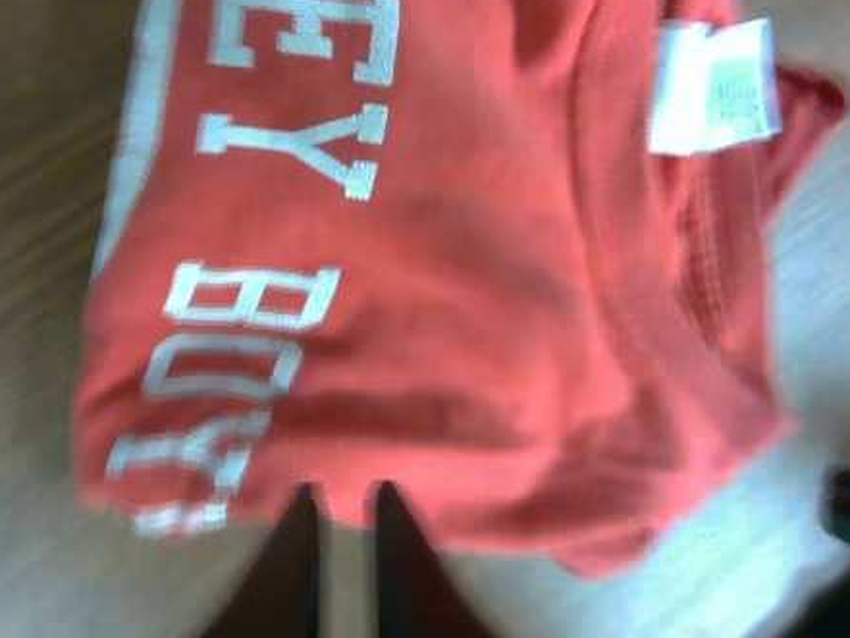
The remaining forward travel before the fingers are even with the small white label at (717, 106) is 0.118 meters.
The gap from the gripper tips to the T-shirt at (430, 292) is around 0.083 meters.
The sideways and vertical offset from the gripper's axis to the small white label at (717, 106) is 0.108 meters right and 0.041 meters up.
